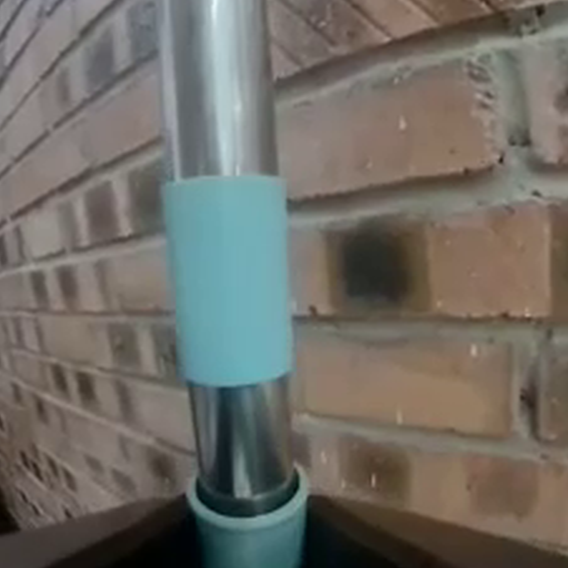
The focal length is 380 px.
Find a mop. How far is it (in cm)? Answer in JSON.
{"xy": [219, 187], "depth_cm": 6.9}
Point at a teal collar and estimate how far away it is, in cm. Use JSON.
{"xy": [250, 524], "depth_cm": 8.4}
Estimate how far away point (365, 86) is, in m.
0.156
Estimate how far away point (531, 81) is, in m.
0.116
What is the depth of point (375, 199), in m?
0.168
